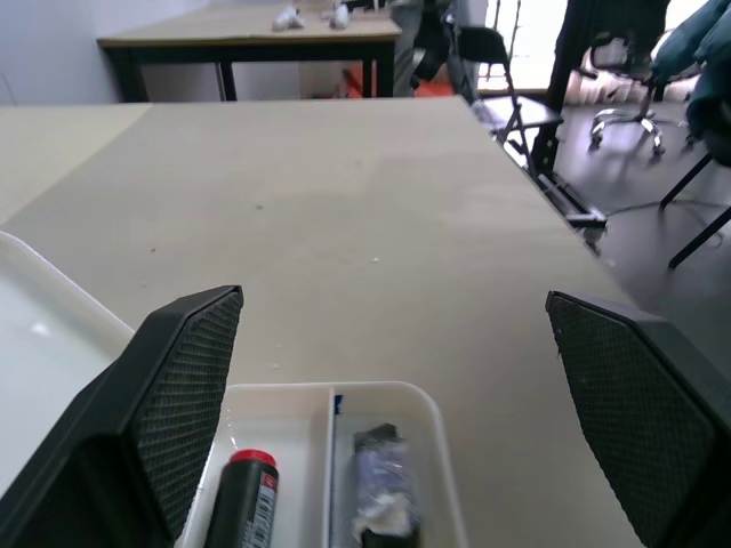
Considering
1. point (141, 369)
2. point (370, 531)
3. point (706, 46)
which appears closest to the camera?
point (141, 369)

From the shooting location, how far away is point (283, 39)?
1256 millimetres

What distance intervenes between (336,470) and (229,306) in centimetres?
9.4

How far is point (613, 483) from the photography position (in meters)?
0.078

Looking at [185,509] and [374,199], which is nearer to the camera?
[185,509]

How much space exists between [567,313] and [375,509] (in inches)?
3.54

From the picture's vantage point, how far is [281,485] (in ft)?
0.528

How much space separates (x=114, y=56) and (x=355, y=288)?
1124mm

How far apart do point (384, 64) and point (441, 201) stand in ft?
3.650

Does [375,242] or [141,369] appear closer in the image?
[141,369]

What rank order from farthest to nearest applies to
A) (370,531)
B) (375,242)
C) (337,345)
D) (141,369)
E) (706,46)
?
(706,46) > (375,242) > (337,345) > (370,531) > (141,369)

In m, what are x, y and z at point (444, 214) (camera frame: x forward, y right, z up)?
(0.353, 0.063, 0.050)

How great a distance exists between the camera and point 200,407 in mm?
77

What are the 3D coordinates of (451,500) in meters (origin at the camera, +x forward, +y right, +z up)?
(0.146, 0.029, -0.073)

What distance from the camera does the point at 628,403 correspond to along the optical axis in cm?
7.1

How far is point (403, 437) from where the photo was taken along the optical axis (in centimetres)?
16.9

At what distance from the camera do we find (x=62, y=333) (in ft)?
0.562

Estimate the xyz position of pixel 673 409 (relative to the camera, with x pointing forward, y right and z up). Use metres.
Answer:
(0.062, 0.043, -0.018)

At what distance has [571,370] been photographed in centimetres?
9.3

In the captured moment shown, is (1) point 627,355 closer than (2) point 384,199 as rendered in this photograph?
Yes

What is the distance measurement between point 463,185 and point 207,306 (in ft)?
1.139

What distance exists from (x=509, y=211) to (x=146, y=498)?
34.1cm

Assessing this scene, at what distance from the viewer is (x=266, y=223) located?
337 millimetres
